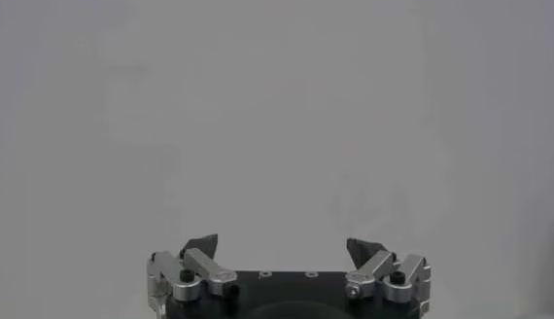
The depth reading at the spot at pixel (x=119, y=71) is 441 millimeters.
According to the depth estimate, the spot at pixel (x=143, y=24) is 451 millimeters from the camera.
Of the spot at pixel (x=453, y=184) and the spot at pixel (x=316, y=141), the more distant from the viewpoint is the spot at pixel (x=453, y=184).
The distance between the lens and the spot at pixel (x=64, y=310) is 434 millimeters.
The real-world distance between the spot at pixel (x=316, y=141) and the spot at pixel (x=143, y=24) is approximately 319 millimeters.
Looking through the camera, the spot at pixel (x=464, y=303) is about 700 millimeters away.
